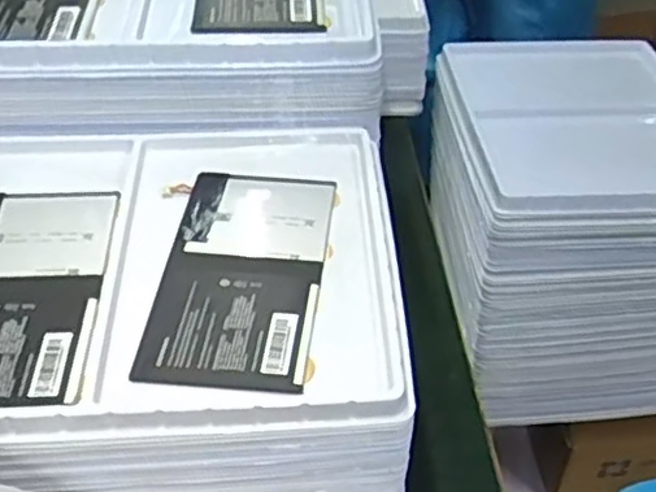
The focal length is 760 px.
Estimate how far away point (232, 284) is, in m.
0.452
